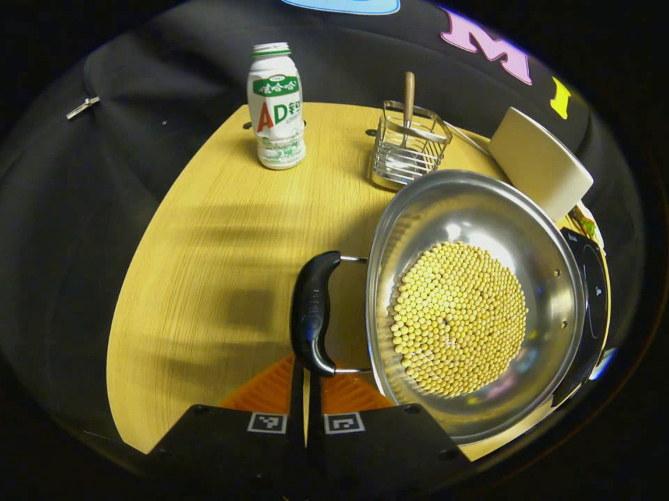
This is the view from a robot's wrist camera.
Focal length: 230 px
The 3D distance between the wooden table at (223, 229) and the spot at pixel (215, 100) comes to 0.482 meters.
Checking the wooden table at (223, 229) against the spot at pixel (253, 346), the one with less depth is the spot at pixel (253, 346).
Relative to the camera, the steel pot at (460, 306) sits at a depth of 0.189 meters.
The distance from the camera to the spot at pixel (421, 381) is 0.149 meters.
